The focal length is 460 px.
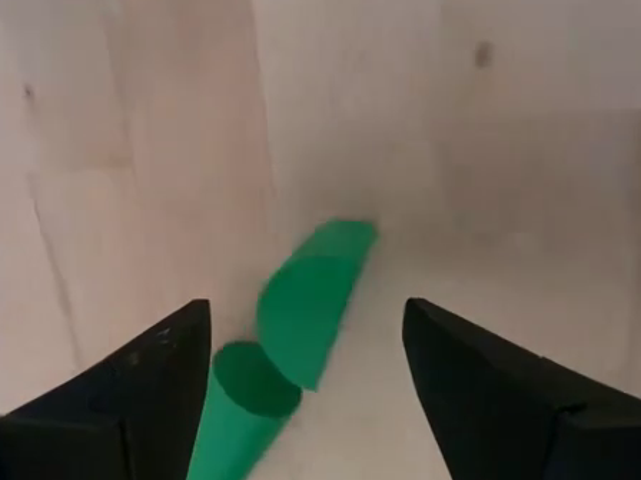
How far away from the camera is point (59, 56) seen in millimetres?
132

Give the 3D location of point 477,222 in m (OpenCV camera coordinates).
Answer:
(0.037, -0.004, 0.116)

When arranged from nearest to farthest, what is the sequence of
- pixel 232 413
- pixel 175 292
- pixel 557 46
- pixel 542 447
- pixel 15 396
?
1. pixel 542 447
2. pixel 557 46
3. pixel 232 413
4. pixel 175 292
5. pixel 15 396

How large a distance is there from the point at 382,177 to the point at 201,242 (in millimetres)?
57

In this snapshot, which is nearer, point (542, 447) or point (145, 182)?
point (542, 447)

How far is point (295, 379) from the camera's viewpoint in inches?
4.48

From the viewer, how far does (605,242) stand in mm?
110

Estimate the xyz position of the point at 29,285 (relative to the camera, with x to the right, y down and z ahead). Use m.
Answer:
(-0.109, 0.017, 0.163)

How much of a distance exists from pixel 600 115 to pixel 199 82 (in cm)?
9.5

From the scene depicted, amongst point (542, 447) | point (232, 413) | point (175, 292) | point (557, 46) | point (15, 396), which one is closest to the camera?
point (542, 447)

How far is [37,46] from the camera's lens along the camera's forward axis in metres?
0.133

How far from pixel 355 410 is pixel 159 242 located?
3.13 inches

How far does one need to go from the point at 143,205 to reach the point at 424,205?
3.27 inches

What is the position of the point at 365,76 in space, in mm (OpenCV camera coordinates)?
(10, -39, 112)

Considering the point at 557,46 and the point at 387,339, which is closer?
the point at 557,46

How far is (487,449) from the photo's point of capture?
0.080 metres

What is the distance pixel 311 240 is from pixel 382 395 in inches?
2.06

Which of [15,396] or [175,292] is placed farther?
[15,396]

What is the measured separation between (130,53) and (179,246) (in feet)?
0.189

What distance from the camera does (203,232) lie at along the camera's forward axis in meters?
0.137

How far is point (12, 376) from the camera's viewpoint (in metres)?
0.180

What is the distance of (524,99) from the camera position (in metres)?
0.106

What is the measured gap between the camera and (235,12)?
0.115 meters
